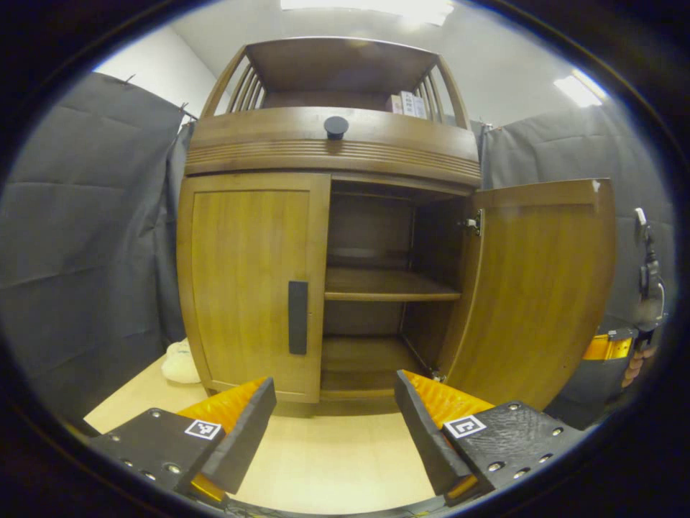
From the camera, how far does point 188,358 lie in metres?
0.502

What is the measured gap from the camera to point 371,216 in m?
0.738

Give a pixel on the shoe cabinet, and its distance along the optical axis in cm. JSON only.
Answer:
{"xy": [331, 147], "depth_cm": 35.1}

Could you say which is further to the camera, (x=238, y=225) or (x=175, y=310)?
(x=175, y=310)

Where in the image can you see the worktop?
(335, 467)

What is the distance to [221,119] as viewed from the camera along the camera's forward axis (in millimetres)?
321

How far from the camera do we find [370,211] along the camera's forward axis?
2.411ft

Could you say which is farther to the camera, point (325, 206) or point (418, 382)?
point (325, 206)

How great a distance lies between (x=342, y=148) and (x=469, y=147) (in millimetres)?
262

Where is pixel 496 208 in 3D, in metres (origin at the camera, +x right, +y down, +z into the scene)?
(0.238, -0.088, 0.296)

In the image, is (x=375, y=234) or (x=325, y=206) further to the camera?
(x=375, y=234)

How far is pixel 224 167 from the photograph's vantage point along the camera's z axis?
335 mm

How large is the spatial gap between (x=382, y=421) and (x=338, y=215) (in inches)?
27.45

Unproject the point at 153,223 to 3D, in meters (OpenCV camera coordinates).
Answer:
(-1.066, -0.237, 0.946)

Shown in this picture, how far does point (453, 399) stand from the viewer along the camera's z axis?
92mm

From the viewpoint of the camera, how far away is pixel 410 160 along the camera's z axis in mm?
369

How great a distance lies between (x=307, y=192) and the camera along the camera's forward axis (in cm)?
34.9

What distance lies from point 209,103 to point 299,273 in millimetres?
484

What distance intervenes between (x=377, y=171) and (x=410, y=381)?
0.353m
